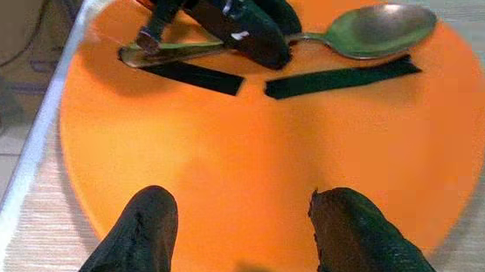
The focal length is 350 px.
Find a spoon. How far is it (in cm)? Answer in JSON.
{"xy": [378, 31], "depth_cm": 21.3}
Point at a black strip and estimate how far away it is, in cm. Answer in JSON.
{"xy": [291, 86], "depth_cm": 19.8}
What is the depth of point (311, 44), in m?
0.21
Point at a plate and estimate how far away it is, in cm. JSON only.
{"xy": [242, 160], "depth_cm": 16.9}
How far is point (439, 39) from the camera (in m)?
0.21
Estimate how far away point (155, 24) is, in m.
0.18
